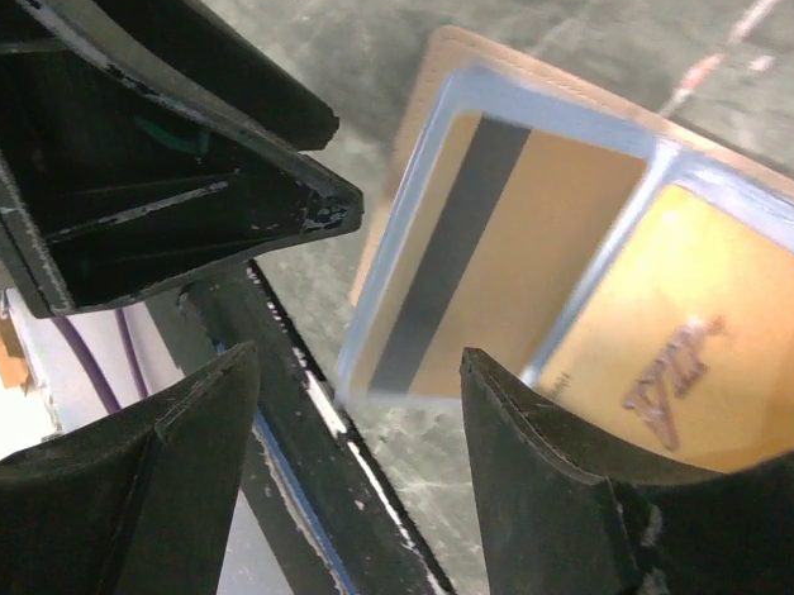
Estimate depth: the orange-gold card at (x=724, y=351). Measure in centimeters. Answer in JSON.
Answer: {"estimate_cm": 11.6}
Give the lateral move that would center the gripper on the orange-gold card at (x=724, y=351). Measure in centimeters. Answer in JSON. Positive means right.
Answer: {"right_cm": 8.0}
